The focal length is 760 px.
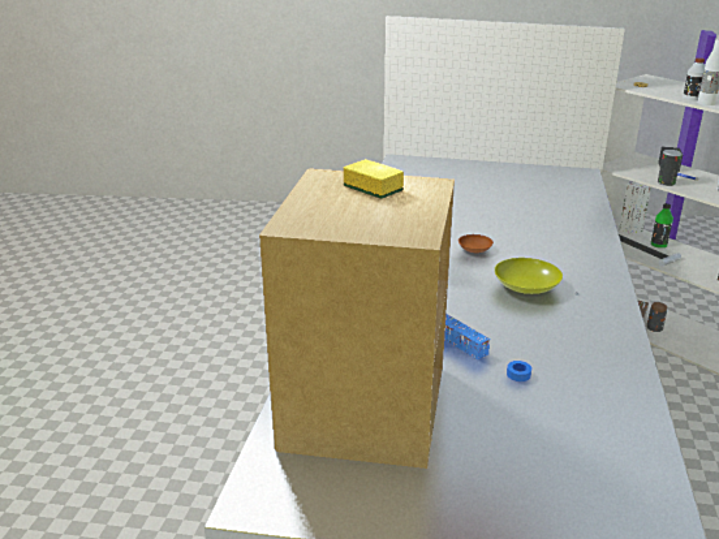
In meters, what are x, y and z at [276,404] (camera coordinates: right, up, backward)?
(-0.148, -0.243, -1.369)

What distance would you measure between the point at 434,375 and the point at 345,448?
0.32m

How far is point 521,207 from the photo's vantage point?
8.200 feet

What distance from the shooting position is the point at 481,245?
7.295 feet

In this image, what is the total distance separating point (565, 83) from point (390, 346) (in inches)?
71.45

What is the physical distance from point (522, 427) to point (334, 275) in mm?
535

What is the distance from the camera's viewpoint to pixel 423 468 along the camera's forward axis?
137.5cm

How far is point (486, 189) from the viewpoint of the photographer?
104.24 inches

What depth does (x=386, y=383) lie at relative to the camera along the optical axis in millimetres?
1306

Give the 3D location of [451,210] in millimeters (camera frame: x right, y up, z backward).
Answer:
(181, 116, -1482)

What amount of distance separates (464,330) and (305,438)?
50.4cm

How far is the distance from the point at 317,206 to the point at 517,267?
898 mm

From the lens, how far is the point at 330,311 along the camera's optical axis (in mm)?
1261

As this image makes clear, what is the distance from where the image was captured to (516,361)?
5.420ft

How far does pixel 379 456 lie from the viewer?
138.2 centimetres

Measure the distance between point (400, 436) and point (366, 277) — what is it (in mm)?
323

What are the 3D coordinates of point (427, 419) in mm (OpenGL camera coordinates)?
(121, -265, -1325)

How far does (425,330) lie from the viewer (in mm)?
1243
